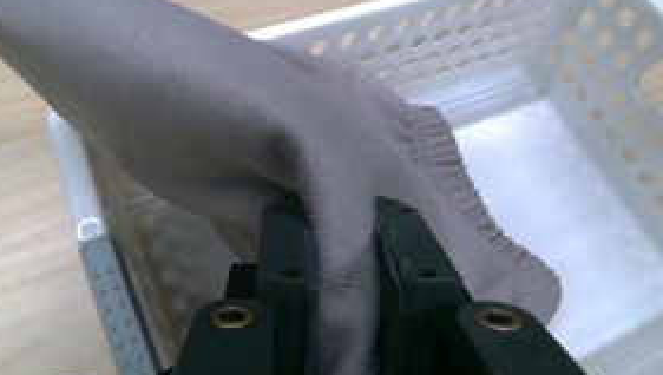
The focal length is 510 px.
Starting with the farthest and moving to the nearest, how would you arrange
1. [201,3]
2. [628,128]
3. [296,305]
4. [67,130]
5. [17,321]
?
[201,3]
[628,128]
[17,321]
[67,130]
[296,305]

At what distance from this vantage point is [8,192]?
0.247 metres

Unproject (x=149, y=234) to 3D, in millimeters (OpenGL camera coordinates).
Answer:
(-91, -24, -250)

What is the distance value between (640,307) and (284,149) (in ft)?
0.875

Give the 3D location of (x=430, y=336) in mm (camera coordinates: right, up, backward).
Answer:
(15, -23, -79)

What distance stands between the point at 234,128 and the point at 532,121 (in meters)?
0.276

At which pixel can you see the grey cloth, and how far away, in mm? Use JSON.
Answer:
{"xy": [185, 97], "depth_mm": 96}

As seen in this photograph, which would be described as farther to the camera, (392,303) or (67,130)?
(67,130)

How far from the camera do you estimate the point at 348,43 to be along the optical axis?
0.808 ft

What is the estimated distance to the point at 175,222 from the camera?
0.256 meters

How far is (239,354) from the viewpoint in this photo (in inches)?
2.45

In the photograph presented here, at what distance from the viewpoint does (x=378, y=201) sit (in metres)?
0.109

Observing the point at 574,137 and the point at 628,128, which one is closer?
the point at 628,128

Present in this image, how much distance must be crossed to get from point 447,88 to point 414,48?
0.059 meters

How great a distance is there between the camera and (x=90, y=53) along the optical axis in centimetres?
9.6

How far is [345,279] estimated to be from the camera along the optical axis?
9.0cm

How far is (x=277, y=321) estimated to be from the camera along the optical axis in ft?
0.254

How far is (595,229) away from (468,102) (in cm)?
10.5
